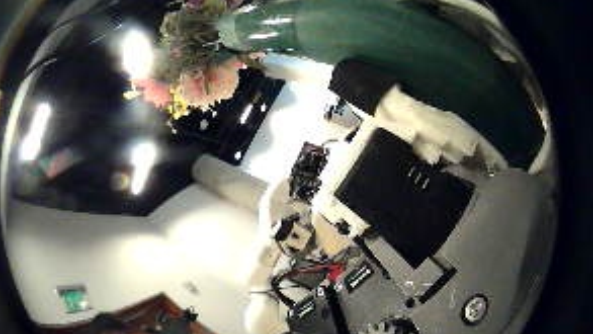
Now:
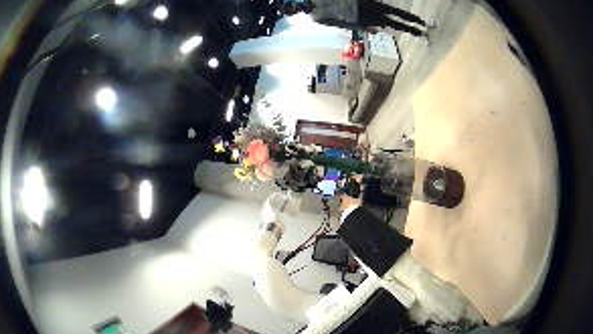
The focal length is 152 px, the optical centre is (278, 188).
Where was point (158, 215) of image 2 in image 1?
[148, 194]
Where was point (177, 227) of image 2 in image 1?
[162, 211]
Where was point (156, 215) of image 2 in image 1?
[146, 193]
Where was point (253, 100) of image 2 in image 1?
[270, 110]
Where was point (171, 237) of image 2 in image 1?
[154, 219]
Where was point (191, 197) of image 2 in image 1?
[184, 186]
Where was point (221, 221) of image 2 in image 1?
[208, 218]
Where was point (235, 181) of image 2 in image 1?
[233, 183]
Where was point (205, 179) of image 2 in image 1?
[203, 172]
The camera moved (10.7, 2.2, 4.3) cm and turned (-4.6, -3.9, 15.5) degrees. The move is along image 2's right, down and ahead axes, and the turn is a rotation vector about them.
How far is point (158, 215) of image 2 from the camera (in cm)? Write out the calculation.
In image 1: (148, 194)
Lens distortion: too large to triangulate
Depth by eye ~ 245.3 cm
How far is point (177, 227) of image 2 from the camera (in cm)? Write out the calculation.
In image 1: (162, 211)
Lens distortion: too large to triangulate
Depth by eye ~ 247.0 cm
